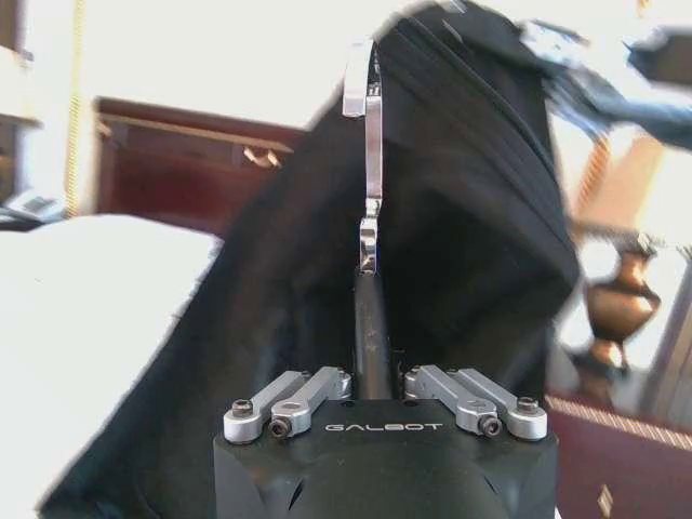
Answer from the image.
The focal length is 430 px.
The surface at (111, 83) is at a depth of 2.026 m.
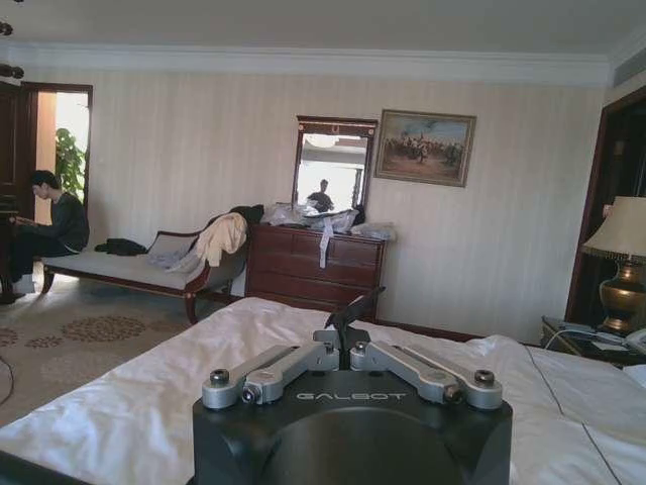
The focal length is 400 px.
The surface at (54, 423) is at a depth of 0.828 m.
